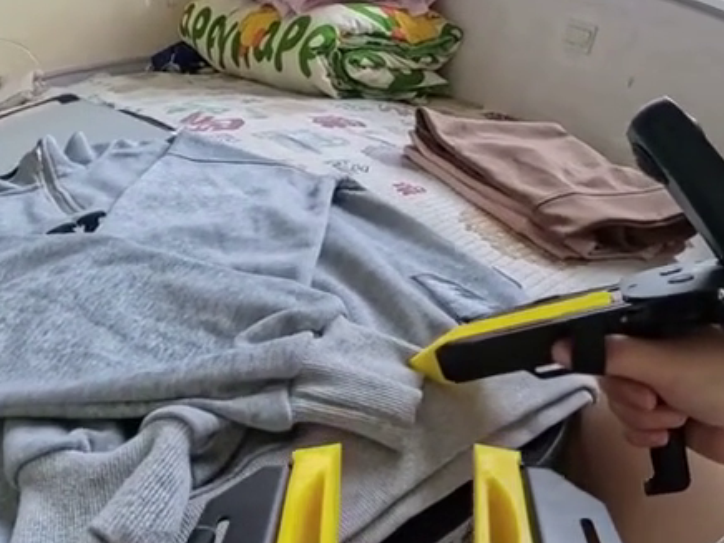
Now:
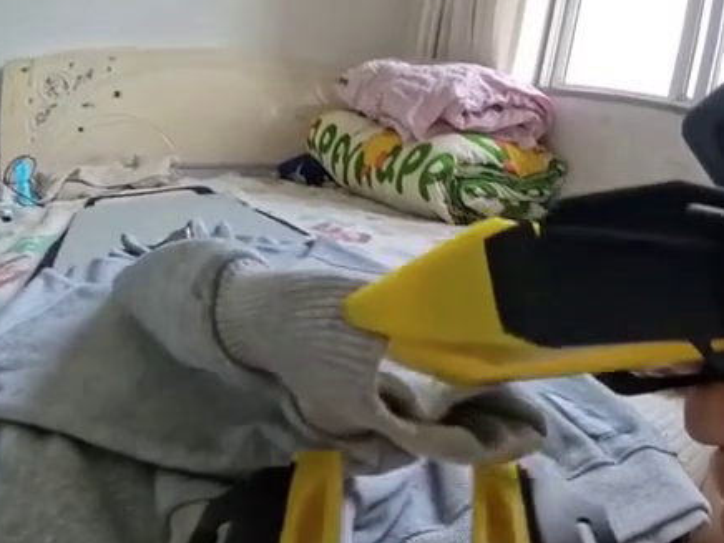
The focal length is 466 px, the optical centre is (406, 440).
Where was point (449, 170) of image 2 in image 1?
[331, 42]
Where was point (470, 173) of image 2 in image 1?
[355, 44]
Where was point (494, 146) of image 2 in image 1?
[380, 14]
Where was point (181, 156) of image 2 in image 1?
[45, 67]
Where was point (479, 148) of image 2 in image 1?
[363, 17]
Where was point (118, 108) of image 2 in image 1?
out of view
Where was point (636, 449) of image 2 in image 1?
hidden
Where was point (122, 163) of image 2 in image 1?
out of view
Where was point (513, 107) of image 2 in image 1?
out of view
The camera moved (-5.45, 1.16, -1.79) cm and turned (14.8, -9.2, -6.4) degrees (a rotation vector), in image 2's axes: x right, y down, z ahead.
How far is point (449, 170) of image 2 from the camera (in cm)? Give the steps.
Match in image 1: (331, 42)
Lens distortion: too large to triangulate
Depth ≈ 151.2 cm
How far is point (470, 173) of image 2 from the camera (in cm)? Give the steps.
Match in image 1: (355, 44)
Lens distortion: too large to triangulate
Depth ≈ 156.2 cm
